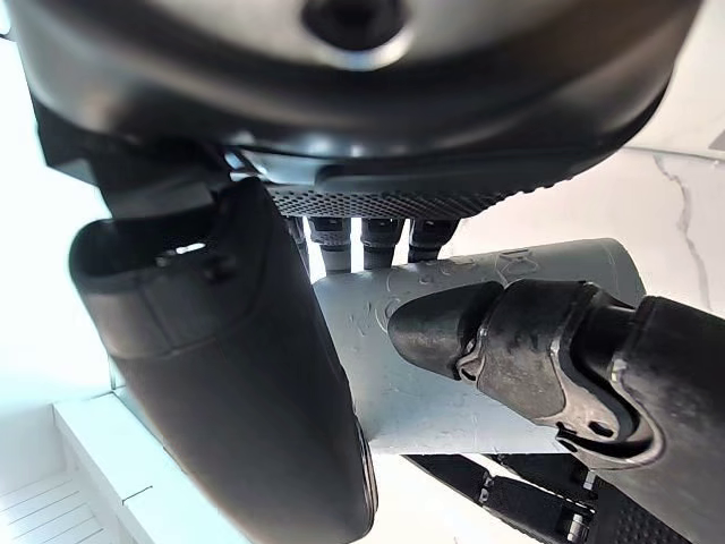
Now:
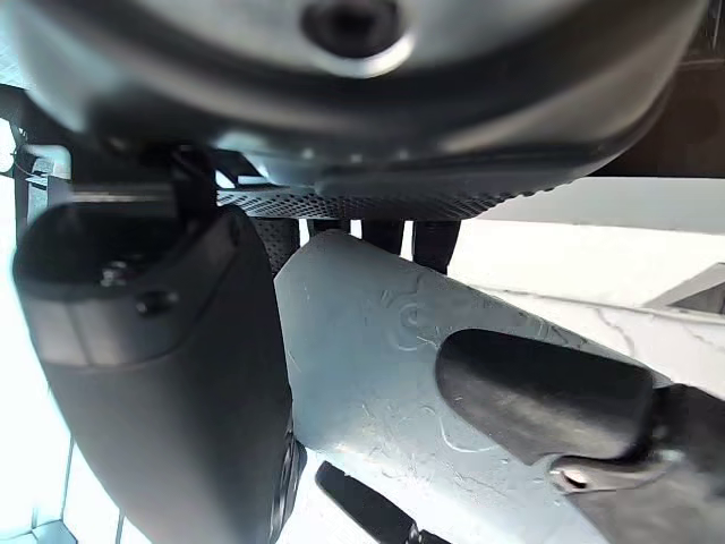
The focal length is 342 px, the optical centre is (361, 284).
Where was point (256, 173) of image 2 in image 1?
on the gripper
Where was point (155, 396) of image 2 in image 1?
moved
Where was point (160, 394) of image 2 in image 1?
moved
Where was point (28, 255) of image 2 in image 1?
on the gripper
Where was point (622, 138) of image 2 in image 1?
on the gripper
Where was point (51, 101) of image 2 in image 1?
on the gripper
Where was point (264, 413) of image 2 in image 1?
on the gripper
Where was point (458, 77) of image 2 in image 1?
on the gripper
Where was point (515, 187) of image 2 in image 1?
on the gripper
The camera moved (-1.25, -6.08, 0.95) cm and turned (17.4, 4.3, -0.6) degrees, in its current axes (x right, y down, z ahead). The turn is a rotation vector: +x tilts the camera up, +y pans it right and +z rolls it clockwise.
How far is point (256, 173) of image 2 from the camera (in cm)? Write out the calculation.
Same point in image 1: it moves with the camera, so can't triangulate
Estimated depth: about 6.7 cm
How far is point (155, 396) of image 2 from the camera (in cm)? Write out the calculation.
Same point in image 1: it moved, so can't triangulate
Estimated depth: about 4.8 cm
